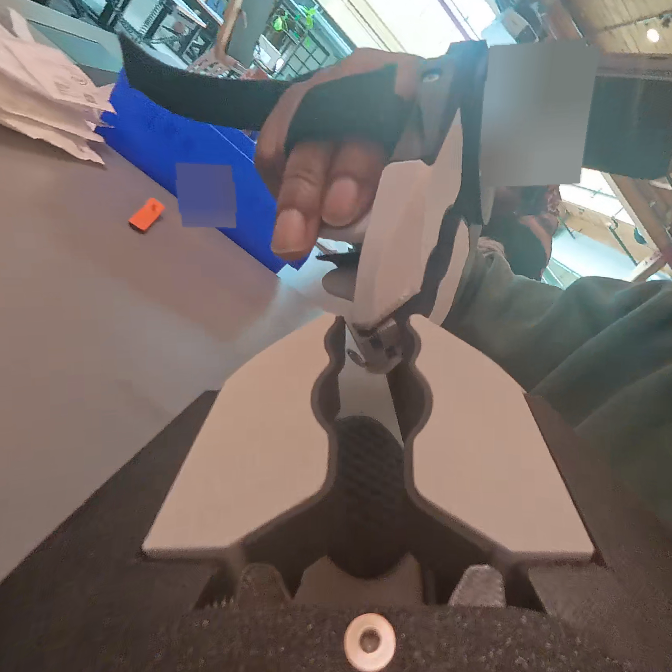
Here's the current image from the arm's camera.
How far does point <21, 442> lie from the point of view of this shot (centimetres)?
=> 21.4
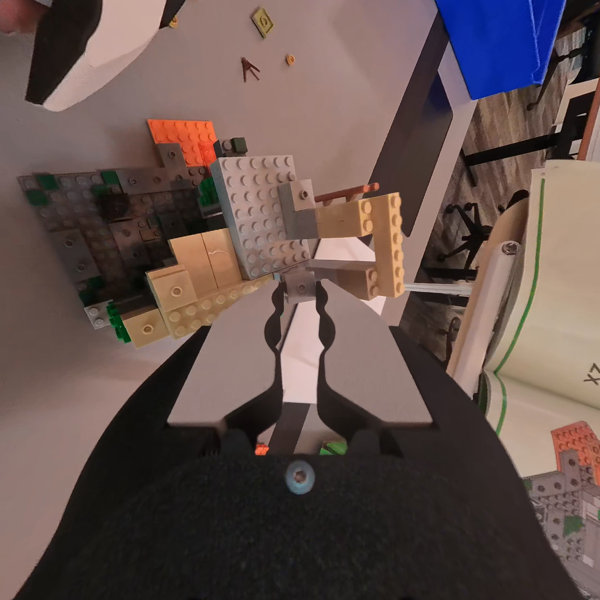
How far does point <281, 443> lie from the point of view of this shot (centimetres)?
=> 31.4
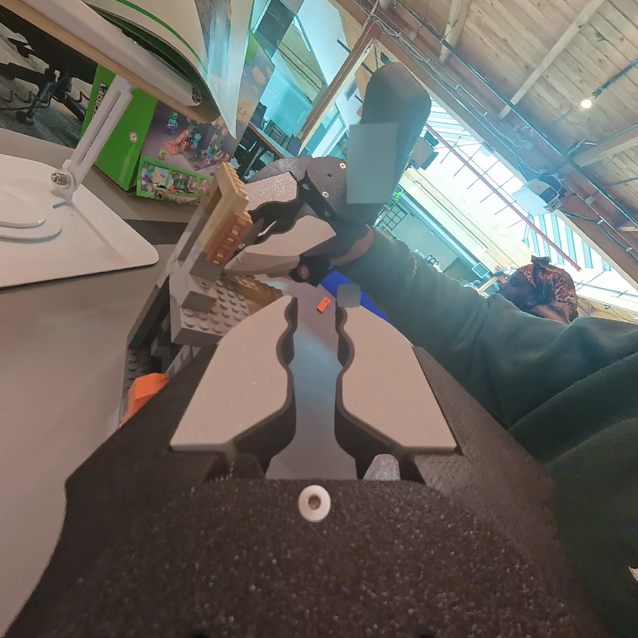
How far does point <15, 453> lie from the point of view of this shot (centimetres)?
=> 13.8
